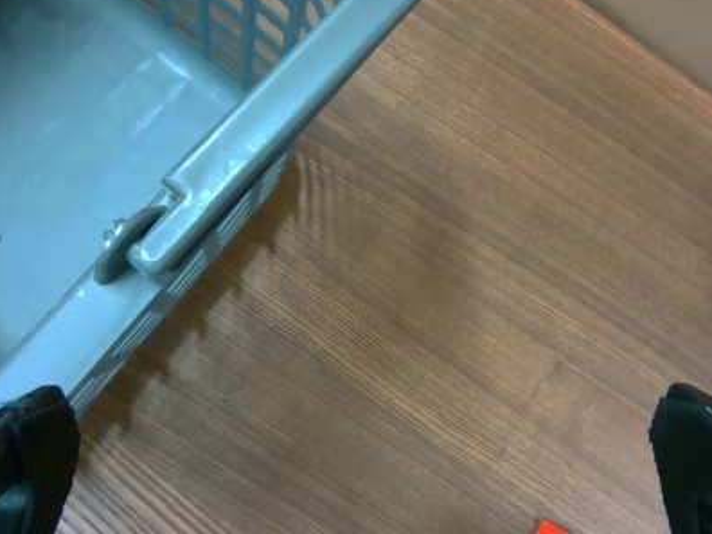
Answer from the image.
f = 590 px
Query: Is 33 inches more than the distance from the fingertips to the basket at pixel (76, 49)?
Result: yes
